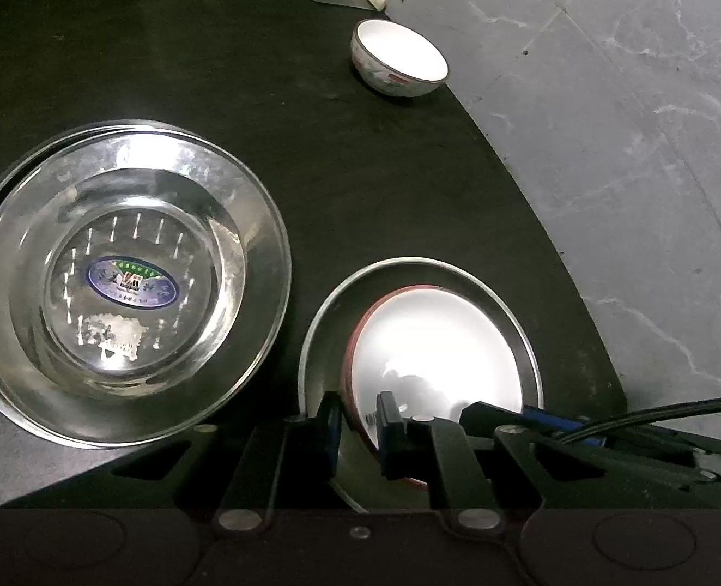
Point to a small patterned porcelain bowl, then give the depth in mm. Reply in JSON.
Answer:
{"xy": [399, 59], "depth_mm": 315}

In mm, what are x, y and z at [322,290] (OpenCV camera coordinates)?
(-20, -1, 223)

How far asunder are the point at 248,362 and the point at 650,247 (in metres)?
0.306

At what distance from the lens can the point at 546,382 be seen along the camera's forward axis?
10.47 inches

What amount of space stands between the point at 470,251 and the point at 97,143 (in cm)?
24.8

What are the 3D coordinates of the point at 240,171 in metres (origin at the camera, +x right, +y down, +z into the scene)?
(-0.062, -0.062, 0.197)

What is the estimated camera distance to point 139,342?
0.167 metres

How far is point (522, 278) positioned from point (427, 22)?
29.0 cm

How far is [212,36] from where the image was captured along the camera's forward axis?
0.891 feet

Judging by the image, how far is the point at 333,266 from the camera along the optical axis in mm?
232

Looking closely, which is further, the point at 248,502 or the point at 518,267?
the point at 518,267

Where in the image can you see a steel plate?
(322, 321)

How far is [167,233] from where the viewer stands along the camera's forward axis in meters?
0.191

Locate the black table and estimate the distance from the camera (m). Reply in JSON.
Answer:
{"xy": [246, 91], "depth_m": 0.260}

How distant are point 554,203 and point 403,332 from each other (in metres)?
0.239

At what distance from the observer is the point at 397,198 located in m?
0.275

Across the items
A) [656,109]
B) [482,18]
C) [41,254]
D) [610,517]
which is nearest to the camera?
[610,517]

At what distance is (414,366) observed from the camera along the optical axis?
18.0 cm

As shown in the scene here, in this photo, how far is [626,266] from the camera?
0.953 ft

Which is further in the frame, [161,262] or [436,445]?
[161,262]
